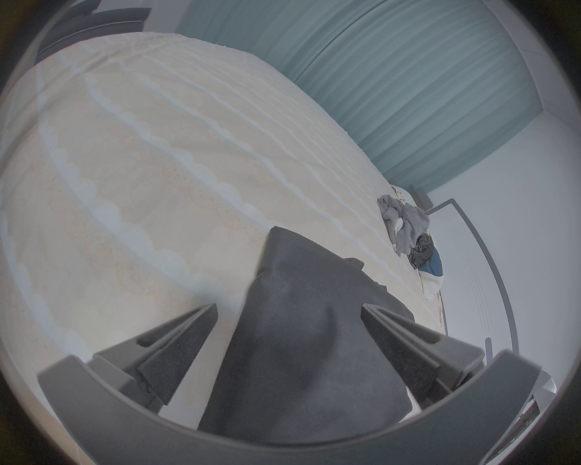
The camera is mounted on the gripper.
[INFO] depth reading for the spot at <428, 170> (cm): 119.4
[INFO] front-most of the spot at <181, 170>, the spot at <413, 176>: spot at <181, 170>
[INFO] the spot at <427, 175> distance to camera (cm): 123.3
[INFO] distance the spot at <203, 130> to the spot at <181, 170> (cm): 7.2
